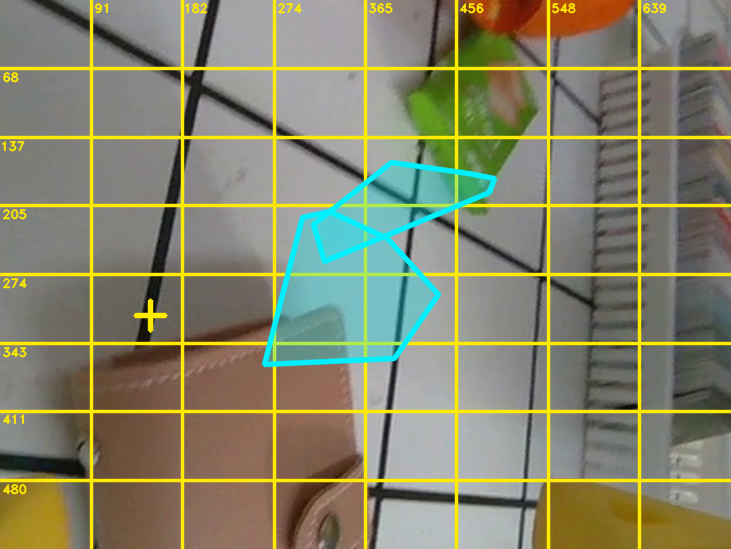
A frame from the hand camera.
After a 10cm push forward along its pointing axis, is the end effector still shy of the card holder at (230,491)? no
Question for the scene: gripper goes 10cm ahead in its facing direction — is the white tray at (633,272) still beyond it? yes
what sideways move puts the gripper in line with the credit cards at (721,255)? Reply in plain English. Probably 20.2cm to the right.
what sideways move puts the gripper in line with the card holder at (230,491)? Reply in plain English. It's 1.4cm to the left.
